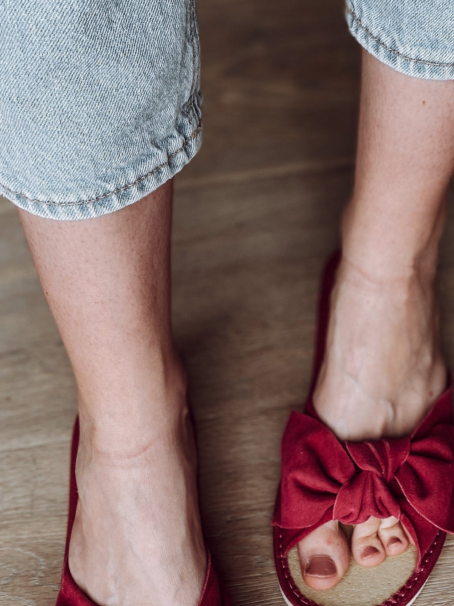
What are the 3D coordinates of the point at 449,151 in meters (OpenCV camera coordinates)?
(0.15, -0.10, 0.73)

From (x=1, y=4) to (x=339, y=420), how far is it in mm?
435

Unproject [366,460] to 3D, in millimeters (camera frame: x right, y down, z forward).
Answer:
(105, 119, 789)

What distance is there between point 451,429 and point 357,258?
156mm

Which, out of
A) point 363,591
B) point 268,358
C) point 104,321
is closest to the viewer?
point 104,321

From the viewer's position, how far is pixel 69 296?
63cm

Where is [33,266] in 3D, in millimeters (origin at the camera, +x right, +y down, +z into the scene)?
(-182, -34, 1007)

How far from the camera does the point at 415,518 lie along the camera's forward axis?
0.80m

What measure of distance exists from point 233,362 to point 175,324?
0.07m

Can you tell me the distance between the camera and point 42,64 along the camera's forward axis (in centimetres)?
53

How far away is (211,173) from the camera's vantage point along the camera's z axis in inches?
43.1

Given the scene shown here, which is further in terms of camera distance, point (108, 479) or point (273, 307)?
point (273, 307)

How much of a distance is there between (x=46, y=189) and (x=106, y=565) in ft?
0.96

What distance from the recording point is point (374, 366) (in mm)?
824

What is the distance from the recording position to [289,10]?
1.25 metres

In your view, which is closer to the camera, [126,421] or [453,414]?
[126,421]

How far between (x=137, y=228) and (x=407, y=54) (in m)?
0.21

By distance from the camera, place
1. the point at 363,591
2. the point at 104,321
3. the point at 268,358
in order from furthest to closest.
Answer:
the point at 268,358 → the point at 363,591 → the point at 104,321

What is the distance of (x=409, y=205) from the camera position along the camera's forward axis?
2.51 ft

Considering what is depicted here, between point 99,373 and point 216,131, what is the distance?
51 cm

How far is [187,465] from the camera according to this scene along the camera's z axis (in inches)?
30.2

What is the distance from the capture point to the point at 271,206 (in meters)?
1.06

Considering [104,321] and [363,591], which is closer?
[104,321]
